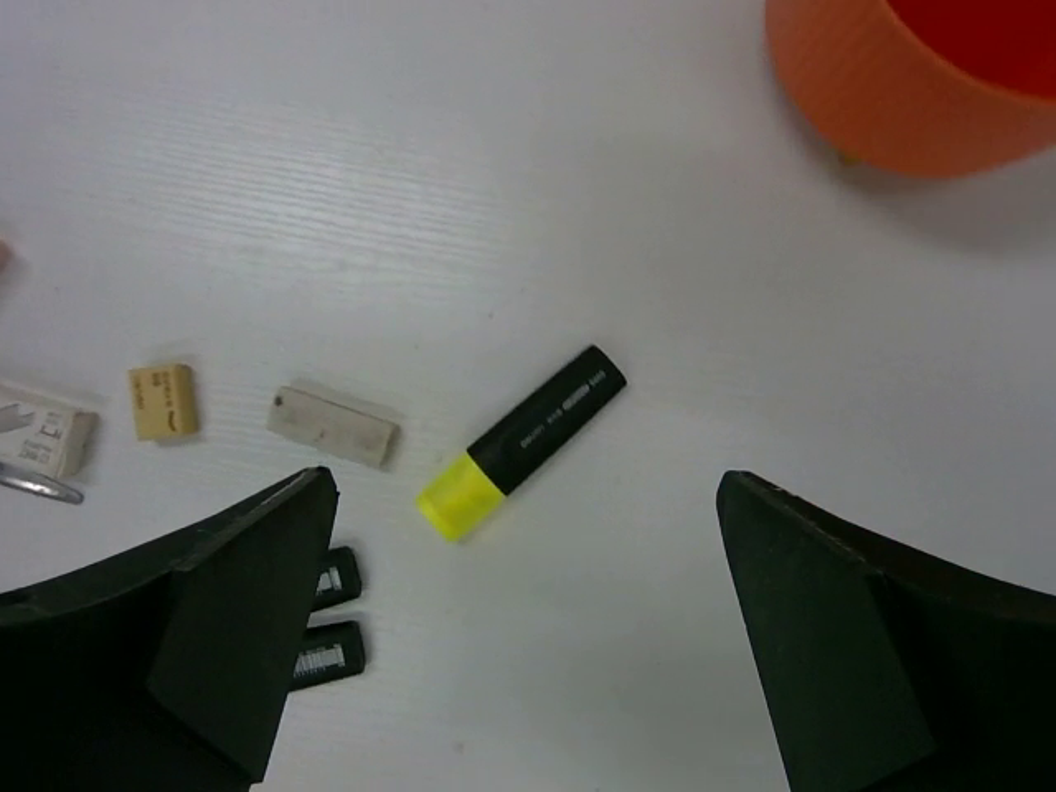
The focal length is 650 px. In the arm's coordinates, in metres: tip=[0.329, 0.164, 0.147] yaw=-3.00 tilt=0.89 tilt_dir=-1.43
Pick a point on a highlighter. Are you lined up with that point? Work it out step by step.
Highlighter: at (545, 421)
Spot straight below the gripper: (530, 452)
Error right in the image ≈ 0.006 m
Error up in the image ≈ 0.013 m
Image right, in the arm's axes = (cos(yaw), sin(yaw)) = (cos(-3.00), sin(-3.00)) = (-0.990, -0.141)
Image up, in the arm's axes = (-sin(yaw), cos(yaw)) = (0.141, -0.990)
Move = error right × image right + error up × image up = 0.006 × (-0.990, -0.141) + 0.013 × (0.141, -0.990) = (-0.004, -0.014) m
Target = tip + move = (0.329, 0.164) + (-0.004, -0.014) = (0.325, 0.150) m
Distance to move = √((-0.004)² + (-0.014)²) = 0.015 m
Lined up (within 0.02 m)? 0.015 < 0.02, so yes
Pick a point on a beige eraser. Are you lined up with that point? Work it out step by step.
Beige eraser: at (162, 388)
Spot straight below the gripper: (530, 452)
Error right in the image ≈ -0.162 m
Error up in the image ≈ 0.029 m
Image right, in the arm's axes = (cos(yaw), sin(yaw)) = (cos(-3.00), sin(-3.00)) = (-0.990, -0.141)
Image up, in the arm's axes = (-sin(yaw), cos(yaw)) = (0.141, -0.990)
Move = error right × image right + error up × image up = -0.162 × (-0.990, -0.141) + 0.029 × (0.141, -0.990) = (0.164, -0.006) m
Target = tip + move = (0.329, 0.164) + (0.164, -0.006) = (0.493, 0.158) m
Distance to move = √(0.164² + (-0.006)²) = 0.164 m
Lined up (within 0.02 m)? 0.164 ≥ 0.02, so no
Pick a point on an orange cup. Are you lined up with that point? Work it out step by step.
Orange cup: at (918, 86)
Spot straight below the gripper: (530, 452)
Error right in the image ≈ 0.130 m
Error up in the image ≈ 0.122 m
Image right, in the arm's axes = (cos(yaw), sin(yaw)) = (cos(-3.00), sin(-3.00)) = (-0.990, -0.141)
Image up, in the arm's axes = (-sin(yaw), cos(yaw)) = (0.141, -0.990)
Move = error right × image right + error up × image up = 0.130 × (-0.990, -0.141) + 0.122 × (0.141, -0.990) = (-0.111, -0.139) m
Target = tip + move = (0.329, 0.164) + (-0.111, -0.139) = (0.218, 0.025) m
Distance to move = √((-0.111)² + (-0.139)²) = 0.178 m
Lined up (within 0.02 m)? 0.178 ≥ 0.02, so no
